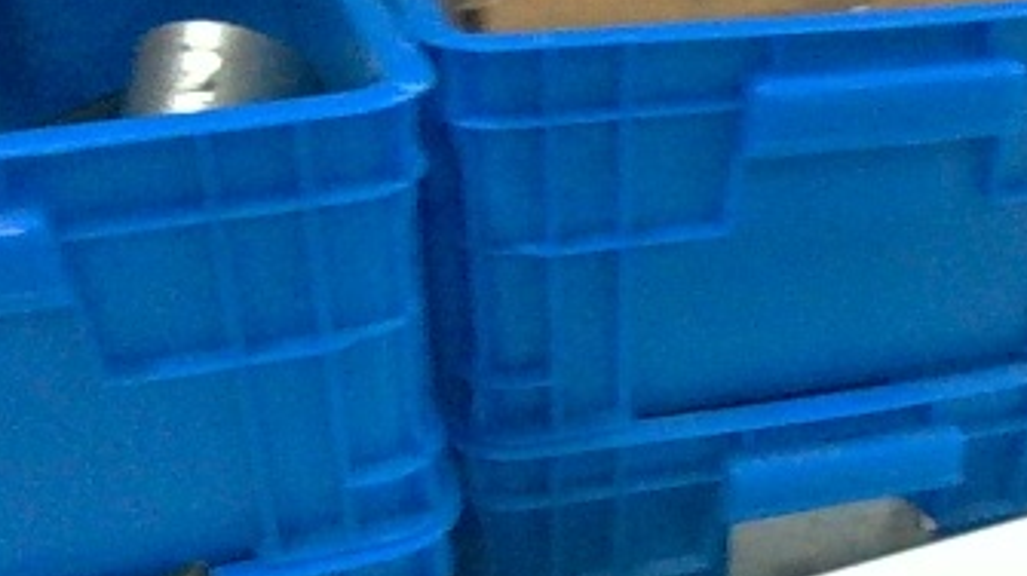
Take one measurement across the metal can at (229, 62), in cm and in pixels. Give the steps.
True size ≈ 6.9 cm
Edges: (132, 73), (293, 55)
Size in pixels = √((293 - 132)² + (73 - 55)²) = 162 px
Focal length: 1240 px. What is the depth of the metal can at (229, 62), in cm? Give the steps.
Depth = focal length · true size / size in pixels = 1240 · 6.9 / 162 = 52.8 cm
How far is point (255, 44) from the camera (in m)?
0.523
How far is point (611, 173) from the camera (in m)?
0.427
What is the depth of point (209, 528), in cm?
40.0
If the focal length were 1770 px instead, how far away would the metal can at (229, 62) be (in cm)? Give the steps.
Depth = focal length · true size / size in pixels = 1770 · 6.9 / 162 = 75.4 cm
